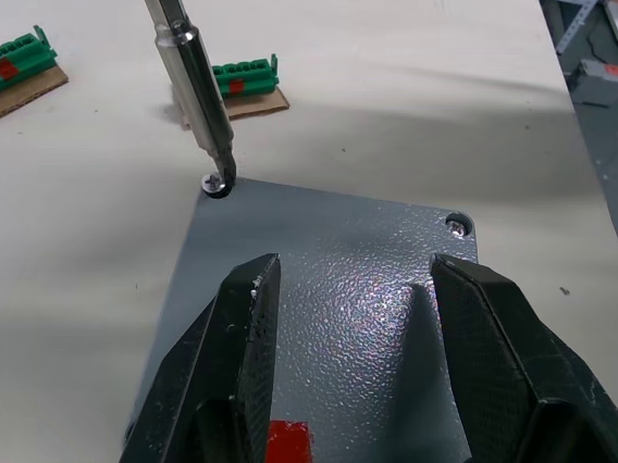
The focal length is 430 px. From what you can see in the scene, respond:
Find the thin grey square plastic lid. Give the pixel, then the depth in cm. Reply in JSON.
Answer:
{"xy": [338, 310], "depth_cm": 10.8}

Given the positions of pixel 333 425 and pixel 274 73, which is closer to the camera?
pixel 333 425

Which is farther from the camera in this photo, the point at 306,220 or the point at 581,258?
the point at 581,258

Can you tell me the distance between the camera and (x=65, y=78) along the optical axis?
0.637 feet

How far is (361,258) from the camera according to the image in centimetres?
12.0

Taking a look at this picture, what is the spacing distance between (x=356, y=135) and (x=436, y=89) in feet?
0.192

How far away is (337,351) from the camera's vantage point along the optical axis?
4.02 inches

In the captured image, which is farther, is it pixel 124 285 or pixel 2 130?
pixel 2 130

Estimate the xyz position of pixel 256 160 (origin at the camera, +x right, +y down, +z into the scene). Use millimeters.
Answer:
(-21, -29, 175)

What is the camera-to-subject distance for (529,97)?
22.4 cm

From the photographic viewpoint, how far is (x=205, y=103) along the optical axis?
0.344 ft

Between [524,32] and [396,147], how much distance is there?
0.457ft

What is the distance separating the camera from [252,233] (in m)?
0.129

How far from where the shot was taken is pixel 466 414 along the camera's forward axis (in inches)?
3.06

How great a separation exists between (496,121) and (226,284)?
7.27 inches

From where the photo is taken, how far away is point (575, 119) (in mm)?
220

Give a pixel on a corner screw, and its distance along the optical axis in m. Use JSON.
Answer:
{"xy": [220, 184], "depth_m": 0.147}

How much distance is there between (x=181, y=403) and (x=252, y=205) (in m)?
0.089

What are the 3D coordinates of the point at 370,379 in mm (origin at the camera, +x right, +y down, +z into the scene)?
(14, 34, 99)
